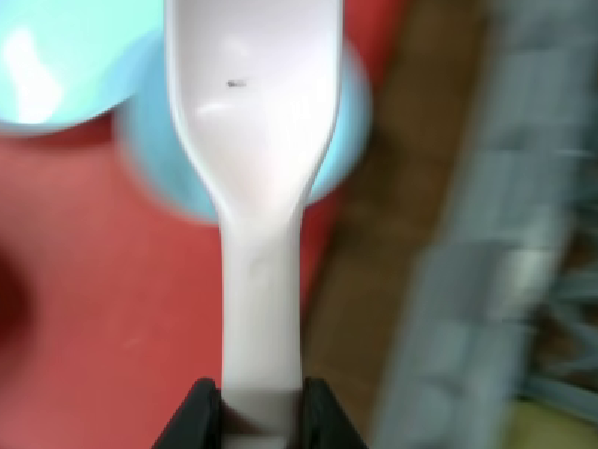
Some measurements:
Operator: By what amount is point x=321, y=326 deeper than point x=274, y=313? Use mm.
Robot: 186mm.
Operator: Give me the depth of point x=459, y=215. Use mm.
Robot: 281mm.
Operator: Depth to point x=187, y=52, please. Use mm.
Robot: 103mm.
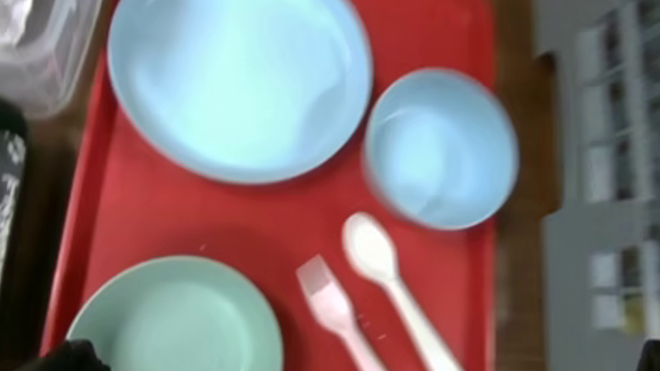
Operator: By what amount is point x=139, y=14 deeper than point x=87, y=326? Use mm.
Robot: 76mm.
Operator: Give me the depth of point x=141, y=322. Use mm.
Robot: 352mm.
Operator: Depth to point x=501, y=155, please. Use mm.
Robot: 413mm.
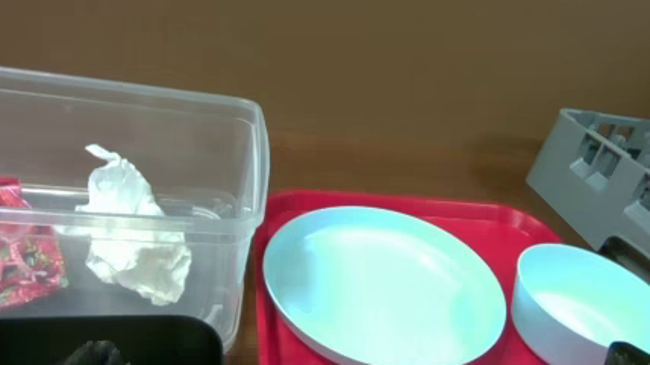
Operator: By what amount is point x=111, y=2 deeper than point x=23, y=87? Use mm.
Robot: 155mm.
Operator: Give me the depth of point x=490, y=140. Use mm.
Robot: 676mm.
Operator: Depth to point x=193, y=177, please. Use mm.
Robot: 436mm.
